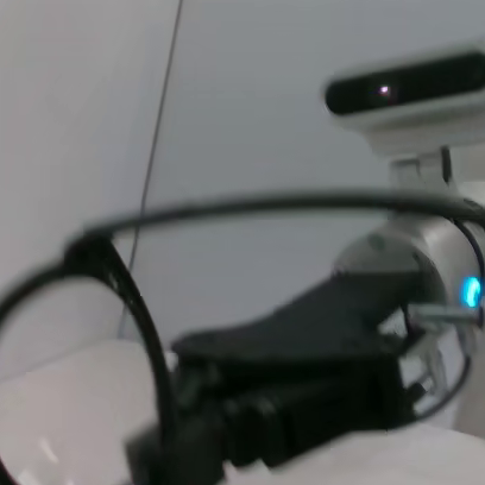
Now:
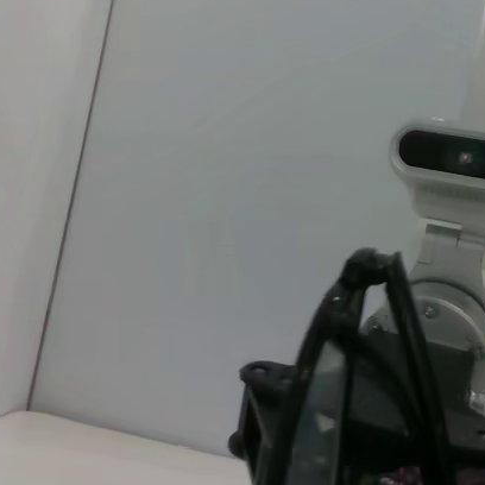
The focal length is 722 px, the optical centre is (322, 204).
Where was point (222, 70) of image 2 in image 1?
[296, 16]
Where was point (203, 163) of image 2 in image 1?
[277, 108]
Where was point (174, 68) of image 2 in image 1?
[249, 15]
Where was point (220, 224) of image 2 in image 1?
[293, 166]
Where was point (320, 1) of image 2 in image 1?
out of view
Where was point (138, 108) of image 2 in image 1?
[215, 55]
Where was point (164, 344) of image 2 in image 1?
[240, 280]
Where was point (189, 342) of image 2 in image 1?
[264, 279]
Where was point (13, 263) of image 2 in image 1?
[103, 200]
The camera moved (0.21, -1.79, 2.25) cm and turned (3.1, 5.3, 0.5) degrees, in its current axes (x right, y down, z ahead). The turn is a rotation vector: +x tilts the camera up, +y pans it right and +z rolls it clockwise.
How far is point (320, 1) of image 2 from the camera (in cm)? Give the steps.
In image 1: out of view, so can't triangulate
Depth by eye ≈ 74.6 cm
